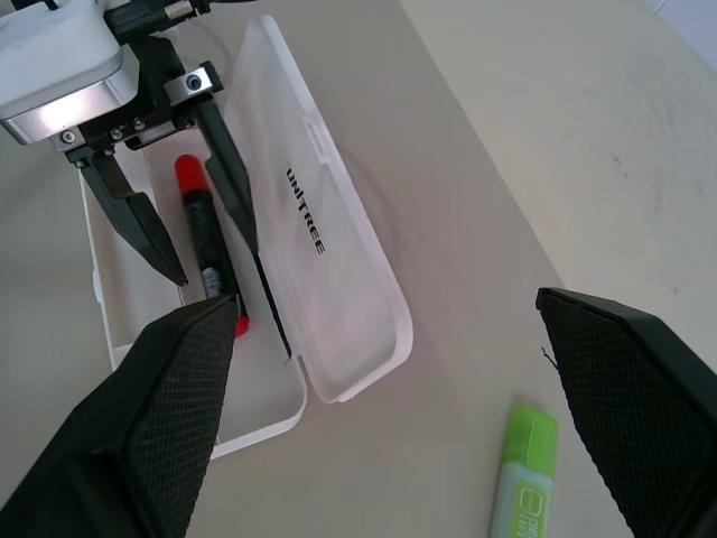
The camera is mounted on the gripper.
From where this photo was taken, how far away is point (152,93)?
roughly 175 millimeters
How far back from the lens is point (689,272)?
roughly 349 millimeters
In this photo, does point (198,335) lie less than 35 millimeters from the point the shot was taken from? Answer yes or no.
no
